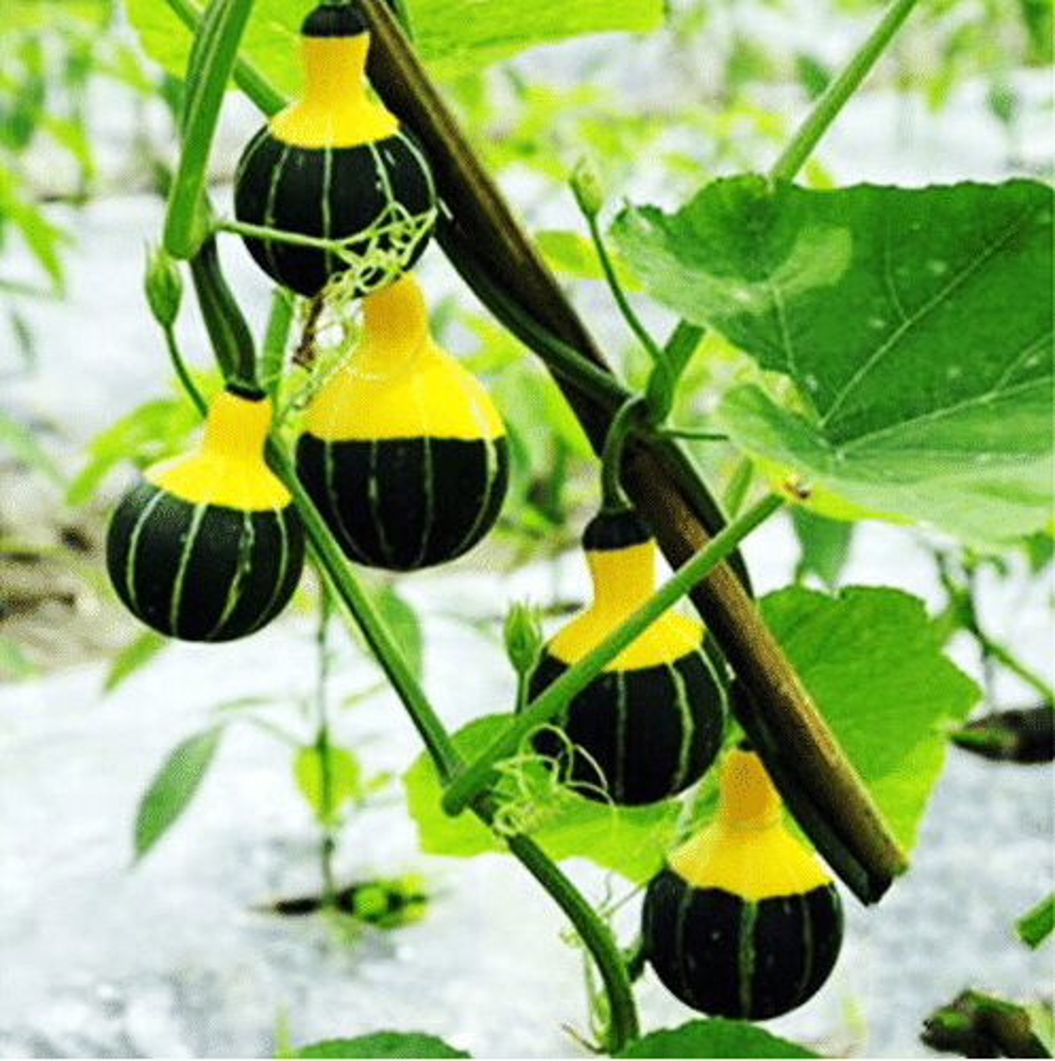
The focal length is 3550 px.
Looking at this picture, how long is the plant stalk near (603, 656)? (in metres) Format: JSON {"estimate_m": 0.16}
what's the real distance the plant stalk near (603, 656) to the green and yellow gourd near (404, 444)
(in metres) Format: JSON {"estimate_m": 0.11}
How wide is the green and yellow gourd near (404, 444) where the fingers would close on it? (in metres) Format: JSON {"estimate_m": 0.08}
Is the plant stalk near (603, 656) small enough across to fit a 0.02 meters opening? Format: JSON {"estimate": true}
